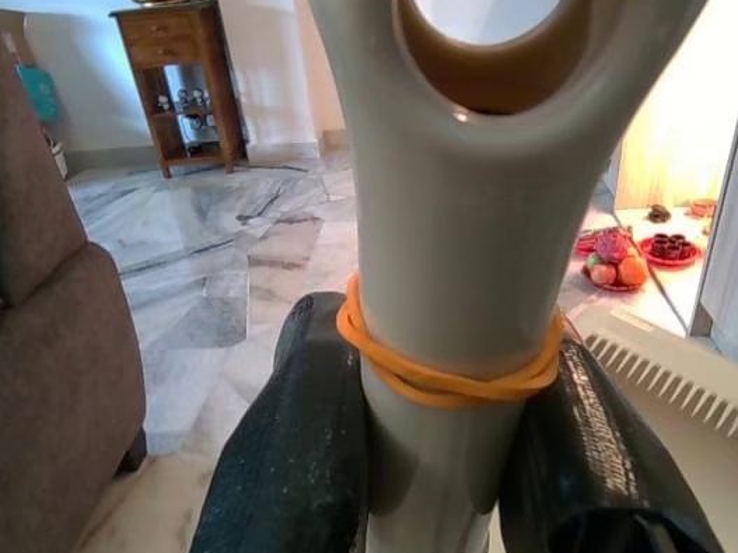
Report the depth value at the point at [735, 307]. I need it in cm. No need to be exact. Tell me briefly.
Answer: Around 106 cm.
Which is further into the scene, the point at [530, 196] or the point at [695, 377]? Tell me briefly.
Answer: The point at [695, 377] is further away.
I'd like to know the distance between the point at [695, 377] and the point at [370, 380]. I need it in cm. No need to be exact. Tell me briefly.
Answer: ~36 cm
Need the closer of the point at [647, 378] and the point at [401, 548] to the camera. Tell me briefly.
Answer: The point at [401, 548] is the nearer one.
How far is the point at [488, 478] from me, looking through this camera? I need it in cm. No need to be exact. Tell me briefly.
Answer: Looks like 7 cm.
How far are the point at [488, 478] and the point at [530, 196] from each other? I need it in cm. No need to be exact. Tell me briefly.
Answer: Just about 4 cm.
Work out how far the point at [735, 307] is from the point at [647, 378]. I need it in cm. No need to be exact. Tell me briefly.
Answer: 86 cm or so.
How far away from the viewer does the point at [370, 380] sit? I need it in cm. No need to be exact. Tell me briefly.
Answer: 7 cm.
